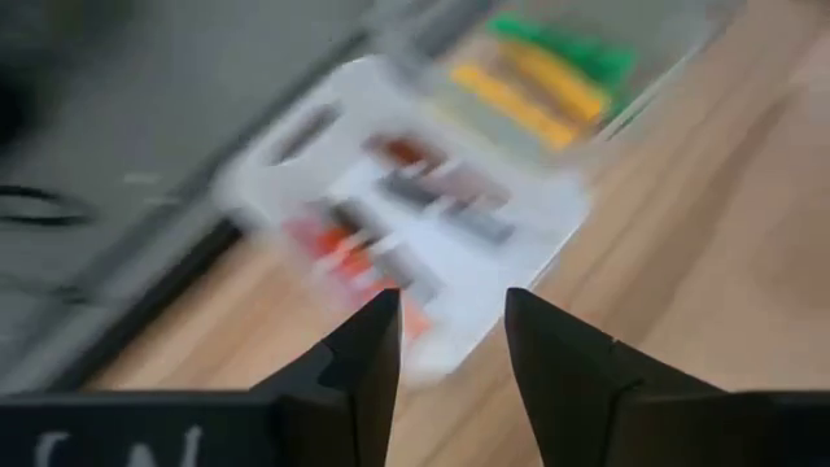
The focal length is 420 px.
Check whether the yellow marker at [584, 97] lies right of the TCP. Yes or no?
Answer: Yes.
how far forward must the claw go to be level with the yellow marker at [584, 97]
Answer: About 246 mm, forward only.
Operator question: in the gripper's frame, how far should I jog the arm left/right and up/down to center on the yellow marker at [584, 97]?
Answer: You'd move 118 mm right and 46 mm up.
